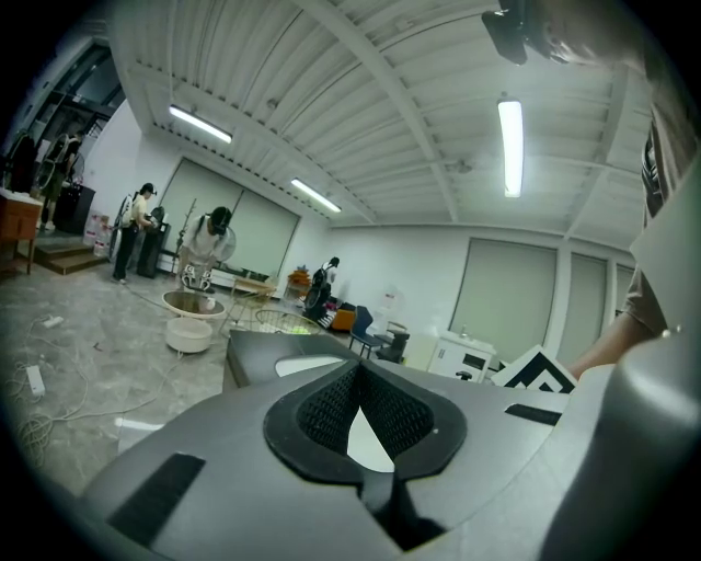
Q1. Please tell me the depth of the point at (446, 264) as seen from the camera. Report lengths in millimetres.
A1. 2958

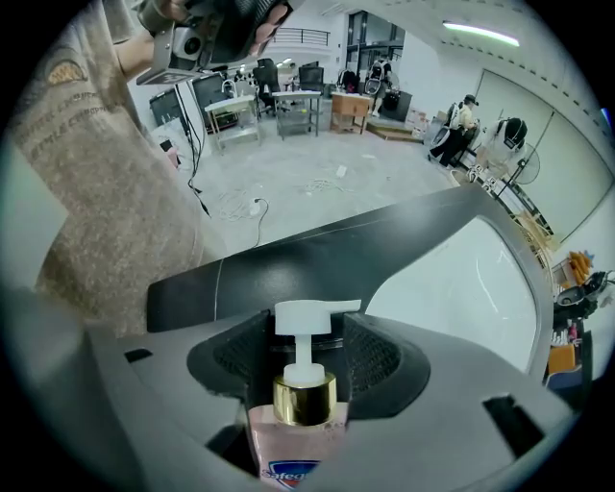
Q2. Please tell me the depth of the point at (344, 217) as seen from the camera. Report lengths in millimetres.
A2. 1234

